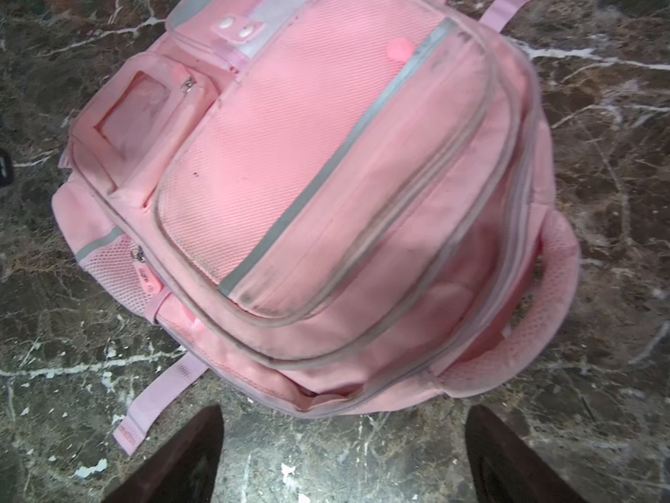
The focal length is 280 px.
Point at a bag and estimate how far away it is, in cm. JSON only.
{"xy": [306, 197], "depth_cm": 16.6}
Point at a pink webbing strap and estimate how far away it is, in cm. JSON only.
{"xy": [182, 373], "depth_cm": 25.2}
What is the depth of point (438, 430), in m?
0.213
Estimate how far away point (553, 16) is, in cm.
28.7
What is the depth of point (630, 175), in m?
0.238
